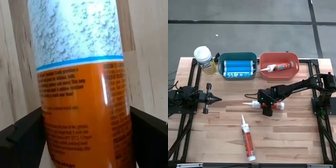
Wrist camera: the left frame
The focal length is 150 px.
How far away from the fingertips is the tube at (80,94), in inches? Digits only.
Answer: 1.6
